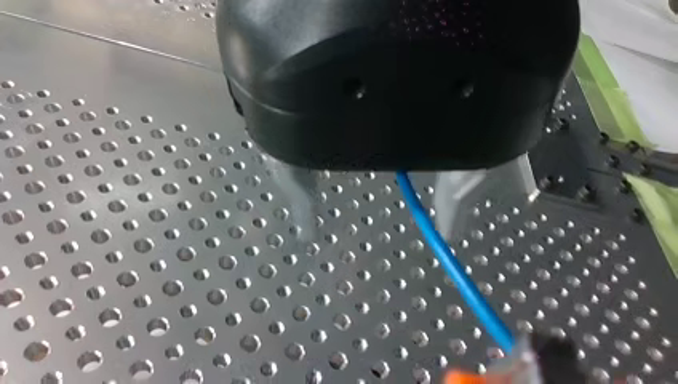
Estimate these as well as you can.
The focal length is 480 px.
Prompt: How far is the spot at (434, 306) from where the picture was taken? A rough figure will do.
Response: Depth: 0.25 metres.

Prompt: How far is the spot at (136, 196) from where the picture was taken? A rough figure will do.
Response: Depth: 0.25 metres.

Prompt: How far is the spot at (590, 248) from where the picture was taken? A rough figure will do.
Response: Depth: 0.32 metres.

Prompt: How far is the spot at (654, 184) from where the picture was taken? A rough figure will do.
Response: Depth: 0.39 metres.

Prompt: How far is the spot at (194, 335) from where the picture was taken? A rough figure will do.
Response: Depth: 0.21 metres.

